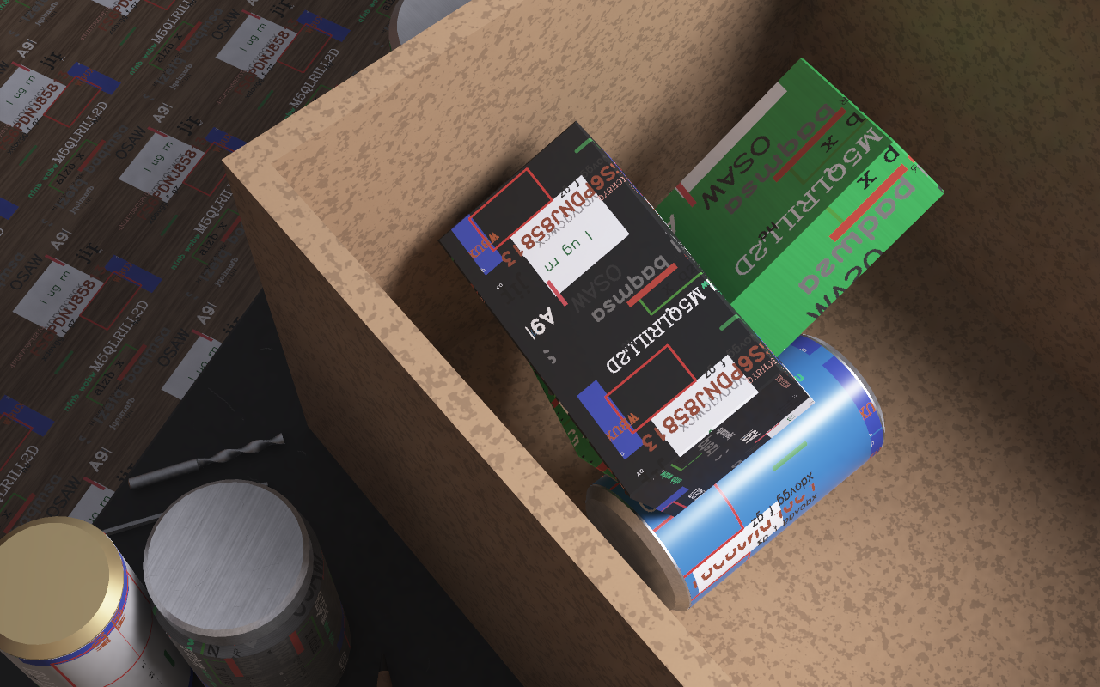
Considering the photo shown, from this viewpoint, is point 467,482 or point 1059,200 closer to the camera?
point 467,482

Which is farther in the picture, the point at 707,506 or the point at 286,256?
the point at 707,506

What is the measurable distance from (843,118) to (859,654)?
0.763 feet

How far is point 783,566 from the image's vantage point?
693mm

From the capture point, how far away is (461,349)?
0.741 metres

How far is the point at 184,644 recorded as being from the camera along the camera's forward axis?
574 mm

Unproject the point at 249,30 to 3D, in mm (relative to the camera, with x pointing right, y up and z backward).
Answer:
(-363, 378, -1886)

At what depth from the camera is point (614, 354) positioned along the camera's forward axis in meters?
0.589

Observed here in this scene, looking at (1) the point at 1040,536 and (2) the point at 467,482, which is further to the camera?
(1) the point at 1040,536

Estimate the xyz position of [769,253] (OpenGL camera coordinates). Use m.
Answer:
(0.084, 0.034, -0.599)

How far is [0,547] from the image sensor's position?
0.557m

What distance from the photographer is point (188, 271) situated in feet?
5.681

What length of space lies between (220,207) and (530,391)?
43.89 inches

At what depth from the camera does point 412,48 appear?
1.813 ft

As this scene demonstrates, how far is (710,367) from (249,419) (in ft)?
0.827

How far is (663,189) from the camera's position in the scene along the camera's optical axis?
77.5 centimetres

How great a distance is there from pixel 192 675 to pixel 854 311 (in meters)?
0.348
